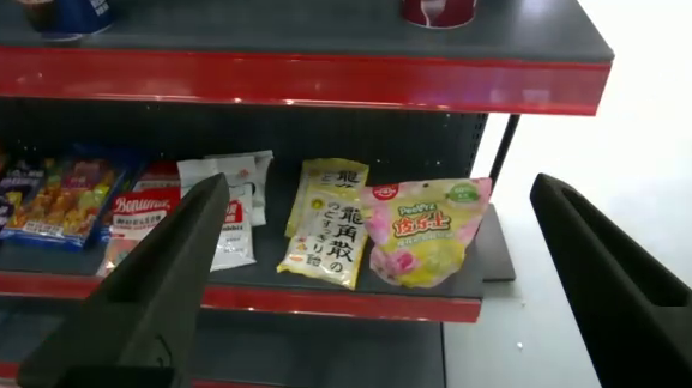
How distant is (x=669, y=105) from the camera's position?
1.713m

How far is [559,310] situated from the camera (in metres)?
1.170

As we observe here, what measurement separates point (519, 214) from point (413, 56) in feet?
4.087

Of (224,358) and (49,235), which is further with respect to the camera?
(224,358)

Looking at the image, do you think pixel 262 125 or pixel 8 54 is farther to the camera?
pixel 262 125

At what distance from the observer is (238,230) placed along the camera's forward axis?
2.262 feet

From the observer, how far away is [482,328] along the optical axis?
113.6 centimetres

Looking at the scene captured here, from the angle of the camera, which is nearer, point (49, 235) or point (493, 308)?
point (49, 235)

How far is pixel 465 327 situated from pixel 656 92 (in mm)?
1490

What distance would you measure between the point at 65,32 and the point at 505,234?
4.302 ft

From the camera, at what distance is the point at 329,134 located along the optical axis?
797mm

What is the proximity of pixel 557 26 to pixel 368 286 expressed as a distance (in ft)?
1.482

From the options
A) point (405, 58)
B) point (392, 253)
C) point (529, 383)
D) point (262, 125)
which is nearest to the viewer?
point (405, 58)

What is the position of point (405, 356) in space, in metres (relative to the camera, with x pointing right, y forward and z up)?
(0.150, 0.982, -0.410)

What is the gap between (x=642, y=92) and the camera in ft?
5.794

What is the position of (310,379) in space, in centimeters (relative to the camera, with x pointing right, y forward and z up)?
(-8.9, 95.3, -45.4)

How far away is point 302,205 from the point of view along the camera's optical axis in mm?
739

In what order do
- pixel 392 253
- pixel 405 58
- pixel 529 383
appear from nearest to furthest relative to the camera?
pixel 405 58 < pixel 392 253 < pixel 529 383

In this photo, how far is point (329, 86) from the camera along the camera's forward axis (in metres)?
0.322

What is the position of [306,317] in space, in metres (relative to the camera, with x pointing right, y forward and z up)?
(-0.107, 1.052, -0.335)

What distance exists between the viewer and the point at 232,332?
1032 millimetres

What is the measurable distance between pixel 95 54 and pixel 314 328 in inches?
33.75

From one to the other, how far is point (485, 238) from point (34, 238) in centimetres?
121.3
